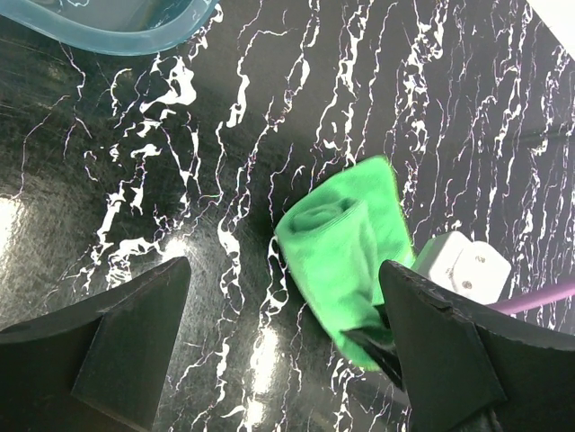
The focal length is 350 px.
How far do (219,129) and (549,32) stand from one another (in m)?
0.672

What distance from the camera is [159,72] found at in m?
0.285

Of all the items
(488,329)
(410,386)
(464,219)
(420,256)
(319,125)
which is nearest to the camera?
(488,329)

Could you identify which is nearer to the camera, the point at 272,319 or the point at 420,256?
the point at 420,256

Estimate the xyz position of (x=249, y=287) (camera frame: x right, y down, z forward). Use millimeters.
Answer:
(-37, 64, 331)

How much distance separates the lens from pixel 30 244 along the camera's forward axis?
0.243 meters

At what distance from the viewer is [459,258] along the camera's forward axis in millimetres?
198

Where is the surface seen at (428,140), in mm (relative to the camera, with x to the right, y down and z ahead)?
(184, -103, 460)

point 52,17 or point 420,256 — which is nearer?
point 52,17

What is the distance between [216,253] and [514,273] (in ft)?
1.707

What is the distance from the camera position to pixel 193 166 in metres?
0.301

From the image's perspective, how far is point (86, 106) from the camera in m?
0.259

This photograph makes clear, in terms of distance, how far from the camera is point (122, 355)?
0.087 meters

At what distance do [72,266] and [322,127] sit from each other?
263 millimetres

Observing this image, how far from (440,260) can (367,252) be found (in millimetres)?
139

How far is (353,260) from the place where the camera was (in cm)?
31.7

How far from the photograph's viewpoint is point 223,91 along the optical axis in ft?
1.029

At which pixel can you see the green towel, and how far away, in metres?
(337, 252), 0.305 metres
